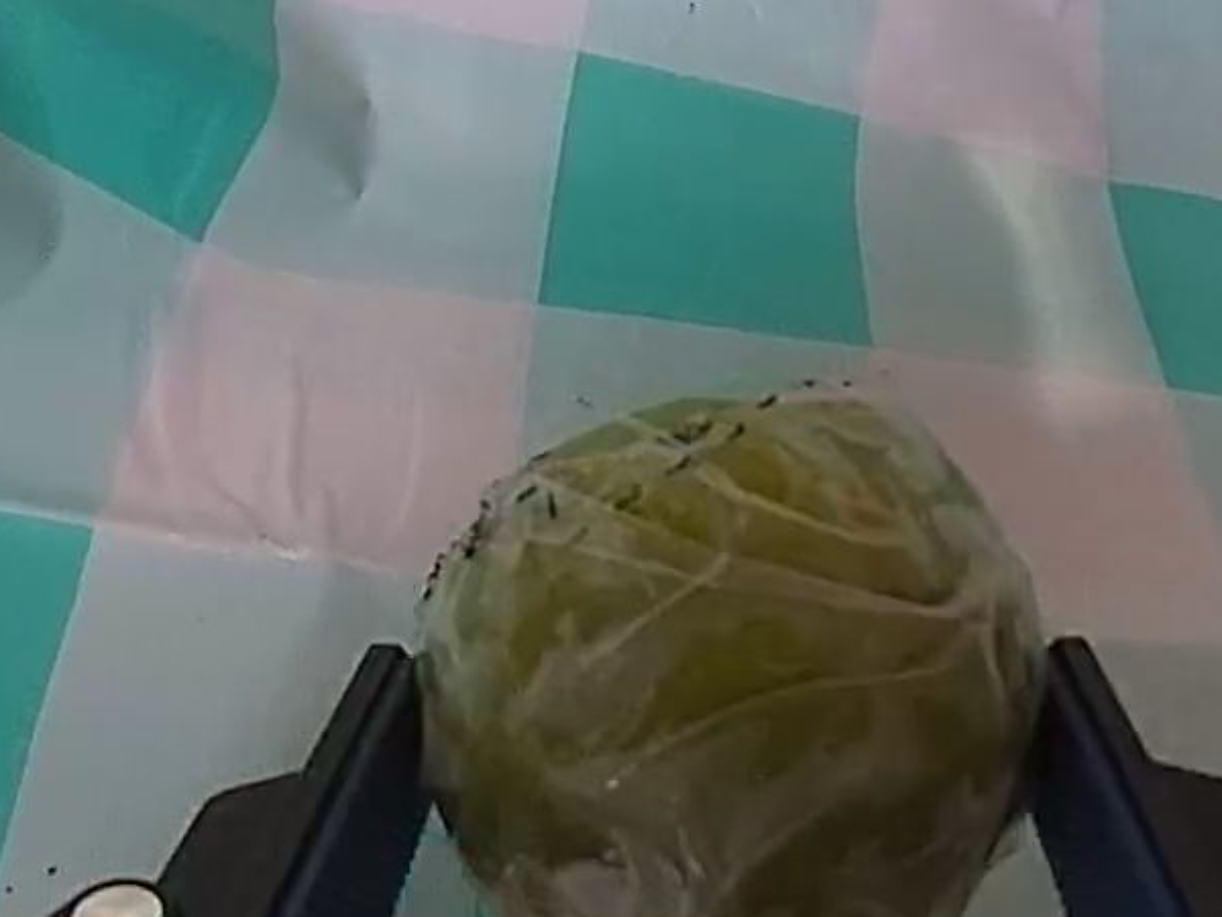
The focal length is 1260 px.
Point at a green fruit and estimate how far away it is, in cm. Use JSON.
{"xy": [734, 653], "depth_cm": 9.1}
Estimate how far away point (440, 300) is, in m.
0.20
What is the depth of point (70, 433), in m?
0.16
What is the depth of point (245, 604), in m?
0.15
